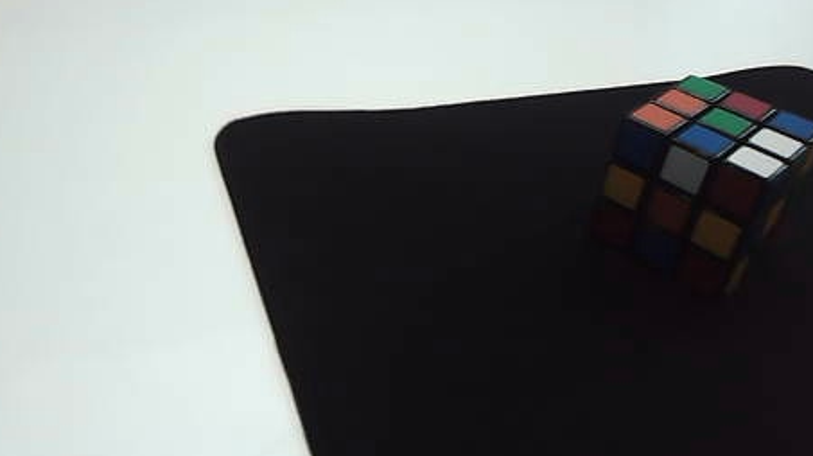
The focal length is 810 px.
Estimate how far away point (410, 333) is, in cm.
29.3
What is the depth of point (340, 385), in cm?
27.2
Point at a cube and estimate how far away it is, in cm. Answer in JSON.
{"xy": [708, 167], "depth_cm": 29.5}
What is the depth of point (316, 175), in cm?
36.8
